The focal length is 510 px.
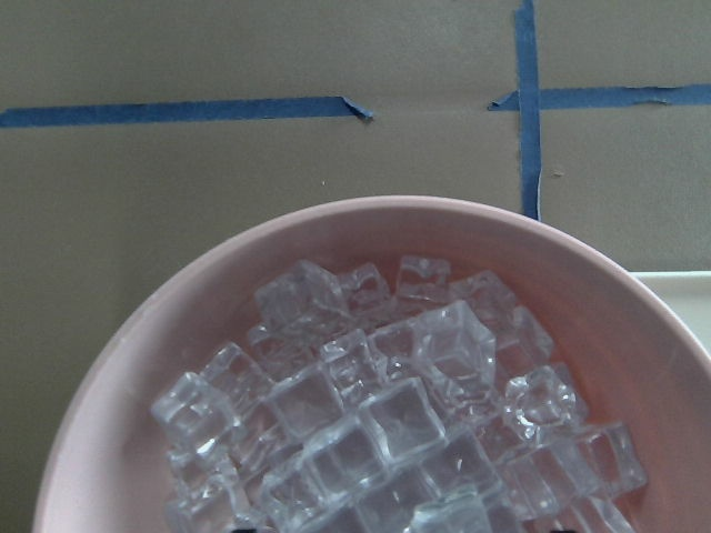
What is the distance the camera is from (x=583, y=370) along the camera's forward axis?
0.688 feet

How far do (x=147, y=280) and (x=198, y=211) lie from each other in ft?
0.137

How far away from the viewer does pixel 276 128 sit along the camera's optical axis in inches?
10.04

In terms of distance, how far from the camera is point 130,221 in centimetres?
25.2

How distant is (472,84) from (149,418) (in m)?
0.209

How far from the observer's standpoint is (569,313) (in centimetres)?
20.4

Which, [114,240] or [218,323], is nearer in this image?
[218,323]

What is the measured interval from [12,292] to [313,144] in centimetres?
16.5

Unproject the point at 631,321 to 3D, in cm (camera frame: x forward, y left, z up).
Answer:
(18.6, -10.0, -2.1)

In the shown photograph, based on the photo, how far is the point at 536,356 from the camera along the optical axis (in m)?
0.210

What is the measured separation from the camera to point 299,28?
0.846ft

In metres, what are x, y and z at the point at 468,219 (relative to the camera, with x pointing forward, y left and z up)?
(0.188, -0.041, 0.017)

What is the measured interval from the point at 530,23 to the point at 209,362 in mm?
221

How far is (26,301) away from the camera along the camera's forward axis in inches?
9.89

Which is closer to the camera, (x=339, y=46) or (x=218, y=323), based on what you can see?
(x=218, y=323)

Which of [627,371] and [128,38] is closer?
[627,371]

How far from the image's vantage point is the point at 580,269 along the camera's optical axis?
0.188 m

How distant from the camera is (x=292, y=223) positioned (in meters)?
0.180

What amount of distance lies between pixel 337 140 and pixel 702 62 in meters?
0.183

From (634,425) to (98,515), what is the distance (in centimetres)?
20.1

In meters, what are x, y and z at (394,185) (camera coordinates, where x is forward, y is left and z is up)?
(0.250, -0.019, 0.038)
